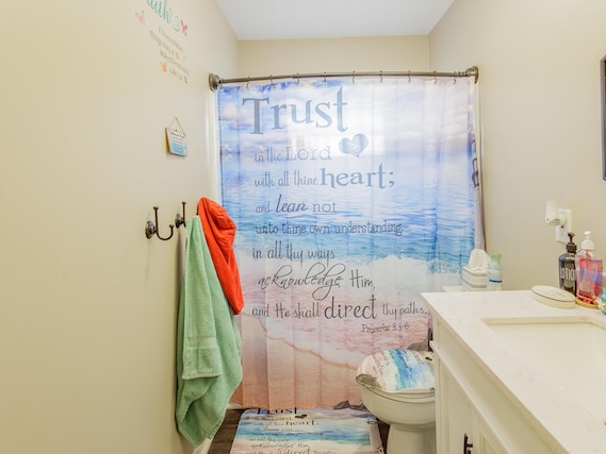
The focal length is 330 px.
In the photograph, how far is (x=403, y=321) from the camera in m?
1.72

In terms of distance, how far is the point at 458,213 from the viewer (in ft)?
5.48

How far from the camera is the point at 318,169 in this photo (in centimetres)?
167

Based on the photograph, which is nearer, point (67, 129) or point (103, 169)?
point (67, 129)

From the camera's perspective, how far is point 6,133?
1.91ft

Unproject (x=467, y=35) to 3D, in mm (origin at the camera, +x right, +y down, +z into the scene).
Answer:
(885, -1034, 1762)

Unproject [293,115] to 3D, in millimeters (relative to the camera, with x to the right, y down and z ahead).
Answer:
(-49, -569, 1658)

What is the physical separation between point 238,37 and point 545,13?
1.86 metres

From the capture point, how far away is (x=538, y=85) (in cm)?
125

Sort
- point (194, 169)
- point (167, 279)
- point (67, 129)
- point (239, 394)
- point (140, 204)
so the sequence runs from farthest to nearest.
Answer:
point (239, 394)
point (194, 169)
point (167, 279)
point (140, 204)
point (67, 129)

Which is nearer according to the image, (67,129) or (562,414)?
(562,414)

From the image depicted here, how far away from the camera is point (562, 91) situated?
3.70ft

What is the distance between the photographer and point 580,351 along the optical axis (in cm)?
85

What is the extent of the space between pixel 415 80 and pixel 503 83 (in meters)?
0.39

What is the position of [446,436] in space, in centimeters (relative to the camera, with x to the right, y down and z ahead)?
(44, 65, 101)

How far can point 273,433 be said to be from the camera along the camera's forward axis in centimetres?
176

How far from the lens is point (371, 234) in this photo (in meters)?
1.68

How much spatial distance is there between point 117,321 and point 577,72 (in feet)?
5.32

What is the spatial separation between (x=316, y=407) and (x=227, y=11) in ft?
7.86

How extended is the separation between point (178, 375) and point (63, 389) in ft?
2.03

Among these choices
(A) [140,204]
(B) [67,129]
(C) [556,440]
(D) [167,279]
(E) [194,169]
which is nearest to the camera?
(C) [556,440]

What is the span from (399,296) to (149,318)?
1.20 metres

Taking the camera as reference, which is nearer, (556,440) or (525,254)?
(556,440)
